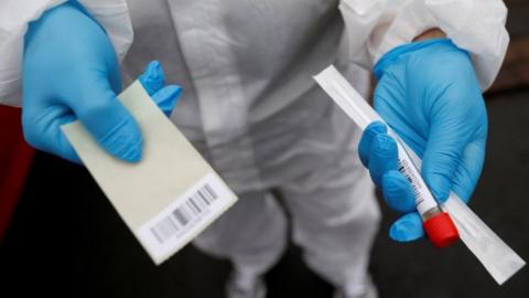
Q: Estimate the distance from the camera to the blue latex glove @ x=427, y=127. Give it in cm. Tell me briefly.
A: Looks like 53.3 centimeters.
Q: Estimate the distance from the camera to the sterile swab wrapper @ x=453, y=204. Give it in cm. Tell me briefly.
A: Looks like 50.1 centimeters.
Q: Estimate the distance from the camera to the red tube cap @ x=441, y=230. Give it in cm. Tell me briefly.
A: Looks like 47.0 centimeters.
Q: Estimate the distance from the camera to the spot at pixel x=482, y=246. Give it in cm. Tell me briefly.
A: Looks like 49.0 centimeters.
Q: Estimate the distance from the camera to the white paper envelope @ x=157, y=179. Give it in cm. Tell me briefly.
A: Looks like 46.9 centimeters.
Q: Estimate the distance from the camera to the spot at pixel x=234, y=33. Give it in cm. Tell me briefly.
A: Looks like 55.7 centimeters.
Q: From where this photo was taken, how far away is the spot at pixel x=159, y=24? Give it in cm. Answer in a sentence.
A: The spot at pixel x=159, y=24 sits about 55.3 centimeters away.
